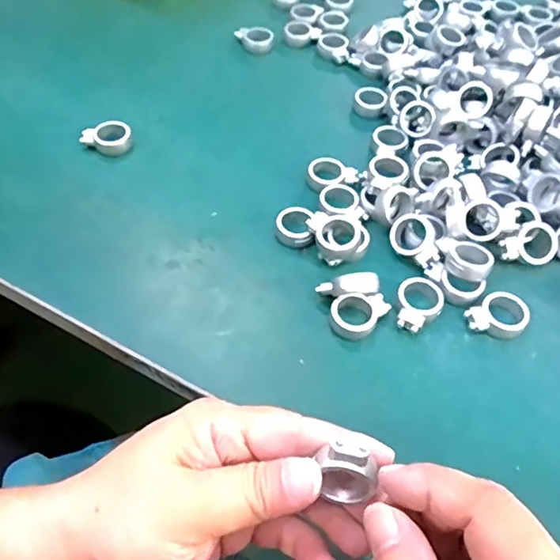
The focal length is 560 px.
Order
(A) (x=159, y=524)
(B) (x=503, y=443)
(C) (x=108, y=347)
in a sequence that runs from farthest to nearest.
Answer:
(C) (x=108, y=347) > (B) (x=503, y=443) > (A) (x=159, y=524)

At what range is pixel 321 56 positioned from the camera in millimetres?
472

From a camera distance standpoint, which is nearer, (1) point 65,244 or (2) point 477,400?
(2) point 477,400

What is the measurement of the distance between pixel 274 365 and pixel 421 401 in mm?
78

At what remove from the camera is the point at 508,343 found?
310mm

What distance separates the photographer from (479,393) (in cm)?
29.3

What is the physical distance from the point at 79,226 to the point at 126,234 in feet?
0.10

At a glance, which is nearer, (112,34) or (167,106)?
(167,106)

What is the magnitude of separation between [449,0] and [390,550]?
0.50 metres

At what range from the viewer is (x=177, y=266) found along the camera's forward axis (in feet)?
1.09

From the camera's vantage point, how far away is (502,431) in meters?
0.28

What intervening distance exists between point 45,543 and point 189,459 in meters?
0.06

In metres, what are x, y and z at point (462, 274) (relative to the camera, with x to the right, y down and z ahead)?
(0.105, -0.003, 0.321)

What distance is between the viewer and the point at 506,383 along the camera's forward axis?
0.971 feet

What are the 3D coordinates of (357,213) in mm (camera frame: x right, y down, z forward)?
(49, -42, 355)

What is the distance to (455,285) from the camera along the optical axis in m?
0.33

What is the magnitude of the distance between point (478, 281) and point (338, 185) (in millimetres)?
110

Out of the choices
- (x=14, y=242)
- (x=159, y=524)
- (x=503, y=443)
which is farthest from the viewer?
(x=14, y=242)

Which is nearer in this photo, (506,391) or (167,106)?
(506,391)

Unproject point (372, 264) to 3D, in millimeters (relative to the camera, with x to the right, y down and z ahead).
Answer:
(56, -9, 338)

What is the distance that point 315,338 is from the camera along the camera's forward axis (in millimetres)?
308

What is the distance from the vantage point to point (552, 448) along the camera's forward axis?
0.28 meters
